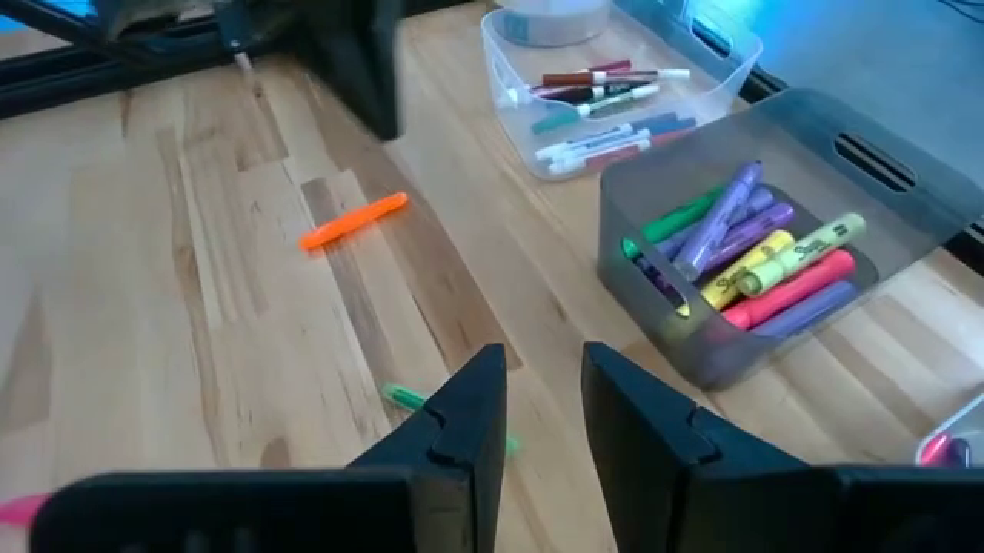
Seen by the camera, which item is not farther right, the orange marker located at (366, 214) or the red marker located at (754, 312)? the orange marker
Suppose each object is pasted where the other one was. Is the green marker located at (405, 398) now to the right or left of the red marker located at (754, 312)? right
